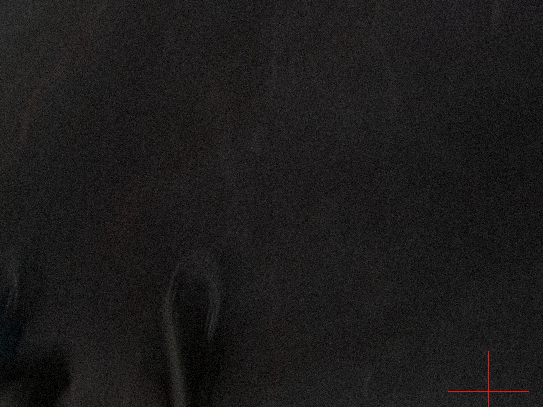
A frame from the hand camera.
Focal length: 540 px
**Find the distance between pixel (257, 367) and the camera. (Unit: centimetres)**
19.2 centimetres.

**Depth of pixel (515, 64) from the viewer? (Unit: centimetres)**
15.4 centimetres.

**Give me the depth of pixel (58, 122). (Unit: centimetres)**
28.1 centimetres.

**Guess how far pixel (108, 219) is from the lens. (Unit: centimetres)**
24.8 centimetres.

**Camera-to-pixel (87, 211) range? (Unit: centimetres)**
25.9 centimetres.

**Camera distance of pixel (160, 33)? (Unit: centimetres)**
23.9 centimetres.

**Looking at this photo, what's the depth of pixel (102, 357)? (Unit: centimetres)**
24.0 centimetres.

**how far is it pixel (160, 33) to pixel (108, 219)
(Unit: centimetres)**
8.5 centimetres.

